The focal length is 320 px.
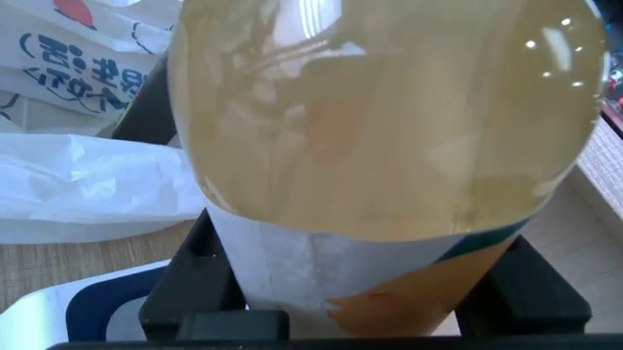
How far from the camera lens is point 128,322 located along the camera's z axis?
191 mm

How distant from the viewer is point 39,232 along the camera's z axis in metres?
0.169

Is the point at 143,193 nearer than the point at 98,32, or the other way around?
the point at 143,193

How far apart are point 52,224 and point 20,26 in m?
0.145

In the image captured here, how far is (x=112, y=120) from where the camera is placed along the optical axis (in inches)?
9.90

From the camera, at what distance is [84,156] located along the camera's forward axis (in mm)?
154

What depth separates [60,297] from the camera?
170 millimetres

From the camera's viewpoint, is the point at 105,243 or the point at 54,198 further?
the point at 105,243

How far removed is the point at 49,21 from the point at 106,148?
0.479 ft

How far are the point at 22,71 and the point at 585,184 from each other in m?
0.355

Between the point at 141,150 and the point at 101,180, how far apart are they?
0.95 inches

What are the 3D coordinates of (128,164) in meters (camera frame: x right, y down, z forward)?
(-0.095, -0.004, 0.165)

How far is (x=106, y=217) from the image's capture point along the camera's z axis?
16.8 centimetres

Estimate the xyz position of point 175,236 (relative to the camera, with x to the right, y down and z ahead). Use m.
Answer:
(-0.097, 0.046, 0.230)

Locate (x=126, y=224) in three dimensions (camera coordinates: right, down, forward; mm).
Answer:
(-111, 31, 190)

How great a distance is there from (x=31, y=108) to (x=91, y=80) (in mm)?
51

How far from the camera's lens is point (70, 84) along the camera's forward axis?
0.230m

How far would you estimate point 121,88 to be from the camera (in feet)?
0.874

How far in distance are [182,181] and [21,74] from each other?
0.133 m

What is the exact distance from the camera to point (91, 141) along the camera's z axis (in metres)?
0.158
